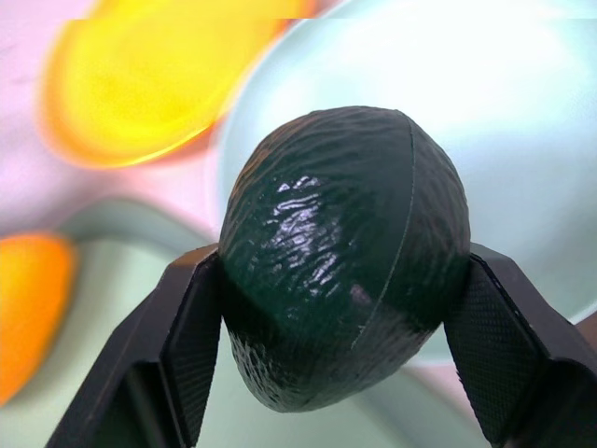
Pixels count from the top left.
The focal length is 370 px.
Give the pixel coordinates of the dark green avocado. <343, 251>
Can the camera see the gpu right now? no
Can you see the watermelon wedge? no
